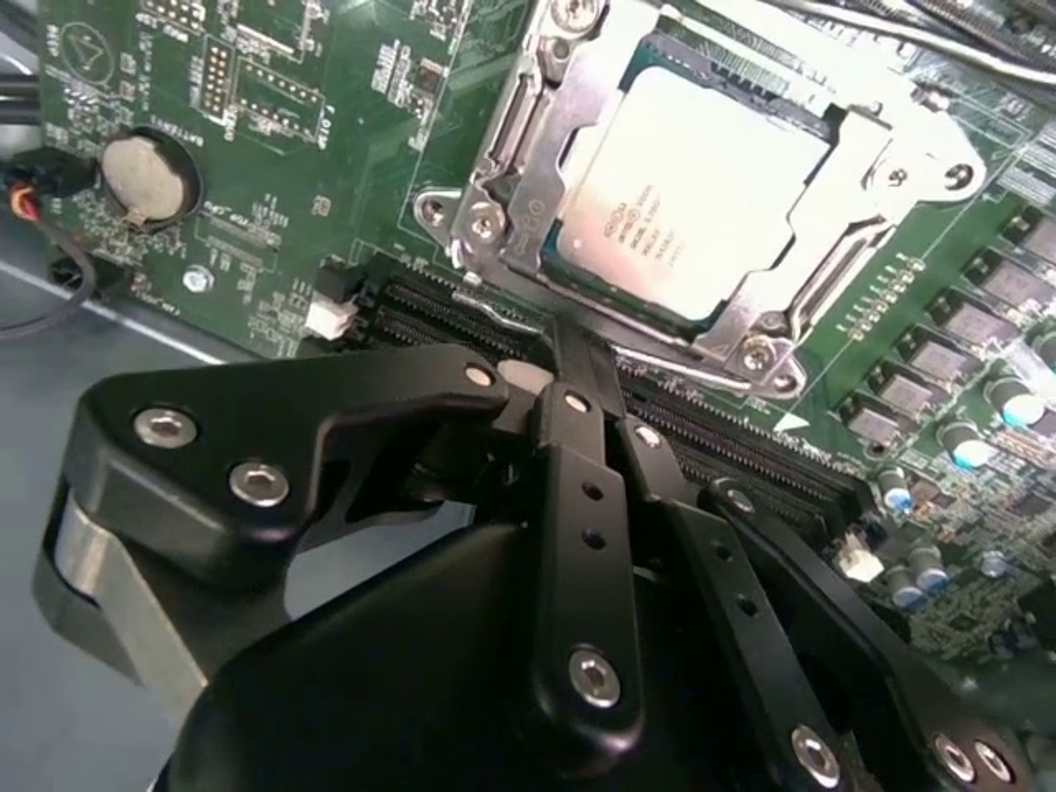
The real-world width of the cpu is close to 4.4 centimeters.
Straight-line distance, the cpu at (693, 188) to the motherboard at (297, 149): 9.0 centimeters.
